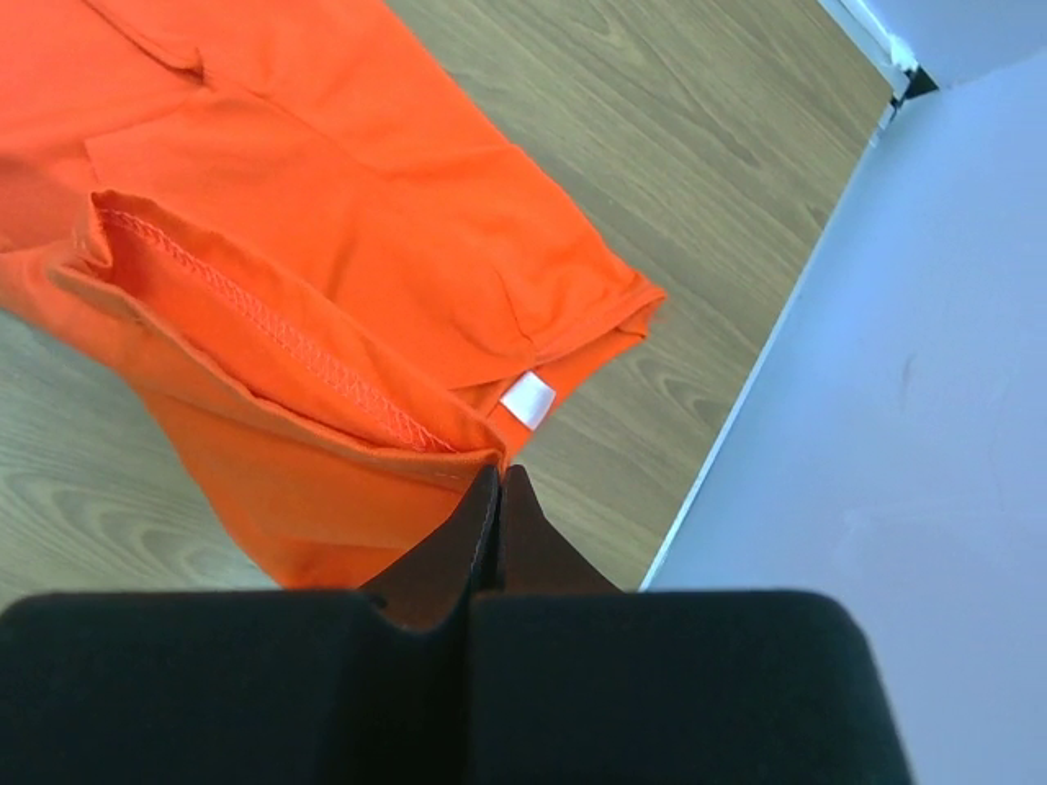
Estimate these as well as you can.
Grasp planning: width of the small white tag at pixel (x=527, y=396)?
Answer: 26 mm
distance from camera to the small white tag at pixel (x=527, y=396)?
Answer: 373 mm
